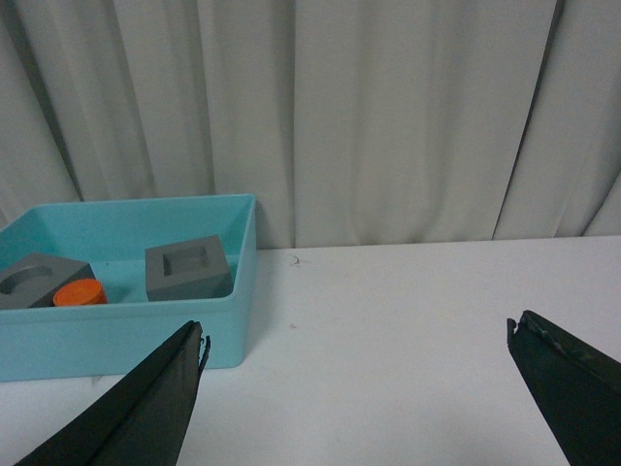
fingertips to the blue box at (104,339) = 13.9 inches
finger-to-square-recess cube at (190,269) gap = 14.9 inches
